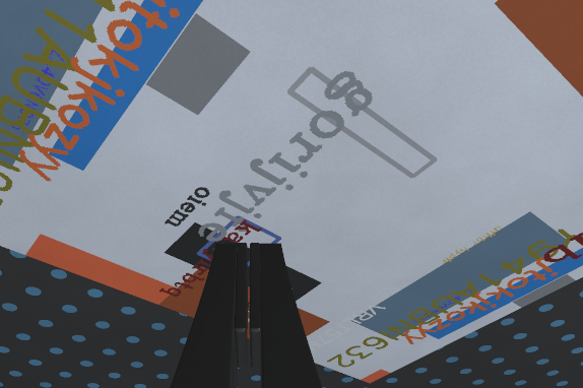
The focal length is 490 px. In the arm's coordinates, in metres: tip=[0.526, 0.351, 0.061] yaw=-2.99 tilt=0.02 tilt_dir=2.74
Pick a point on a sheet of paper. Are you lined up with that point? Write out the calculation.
Sheet of paper: pixel (274, 128)
Going straight down, the gripper lands at: (247, 156)
Offset right in the image ≈ 0.008 m
Offset up in the image ≈ 0.010 m
Image right, in the arm's axes = (cos(yaw), sin(yaw)) = (cos(-2.99), sin(-2.99)) = (-0.989, -0.151)
Image up, in the arm's axes = (-sin(yaw), cos(yaw)) = (0.151, -0.989)
Move = offset right * image right + offset up * image up = 0.008 * (-0.989, -0.151) + 0.010 * (0.151, -0.989) = (-0.006, -0.011) m
New position = tip + move = (0.526, 0.351) + (-0.006, -0.011) = (0.520, 0.340) m
Distance to move = sqrt((-0.006)^2 + (-0.011)^2) = 0.013 m
Lined up (within 0.02 m)? 0.013 < 0.02, so yes
